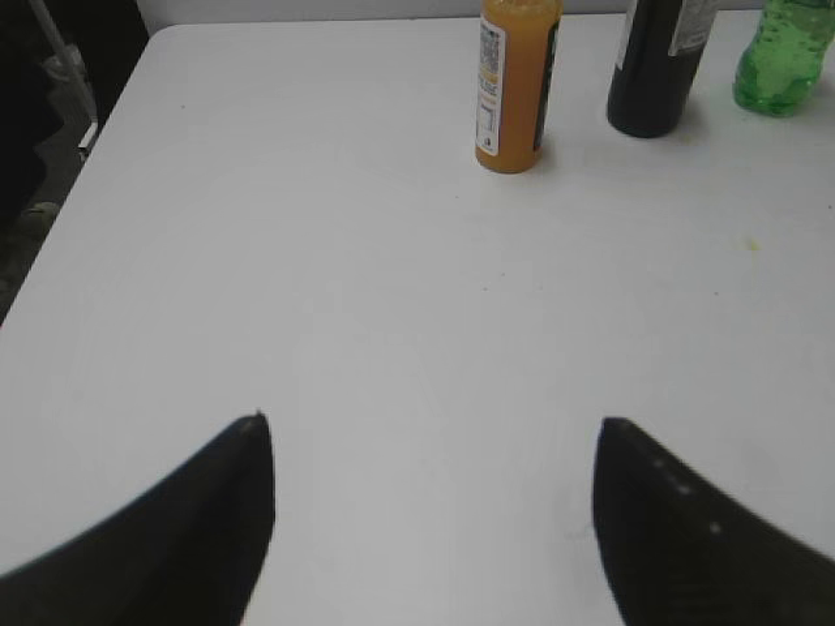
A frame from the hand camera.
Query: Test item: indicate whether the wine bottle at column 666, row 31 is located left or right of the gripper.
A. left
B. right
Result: B
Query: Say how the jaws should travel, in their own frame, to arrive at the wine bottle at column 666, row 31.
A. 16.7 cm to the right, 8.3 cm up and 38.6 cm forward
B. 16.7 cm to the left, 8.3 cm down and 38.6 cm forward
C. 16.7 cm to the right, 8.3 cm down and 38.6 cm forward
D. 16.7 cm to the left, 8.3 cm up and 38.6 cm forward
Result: A
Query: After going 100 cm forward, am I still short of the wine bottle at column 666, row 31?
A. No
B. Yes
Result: A
